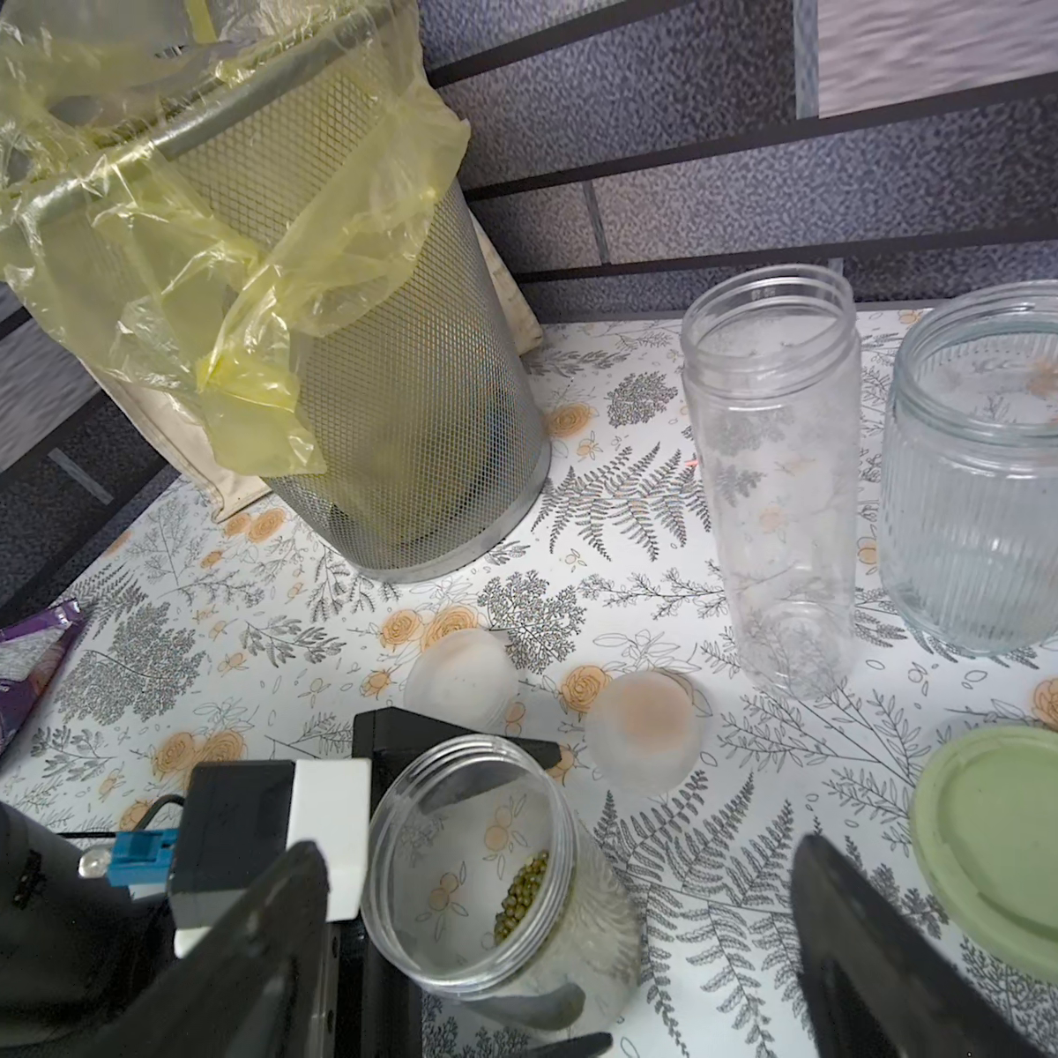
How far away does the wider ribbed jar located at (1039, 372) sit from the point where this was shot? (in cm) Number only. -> 20.8
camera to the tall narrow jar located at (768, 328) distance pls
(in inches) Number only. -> 7.8
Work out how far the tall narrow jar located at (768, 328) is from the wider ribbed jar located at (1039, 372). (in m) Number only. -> 0.100
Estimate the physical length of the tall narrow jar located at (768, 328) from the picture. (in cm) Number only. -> 18.0
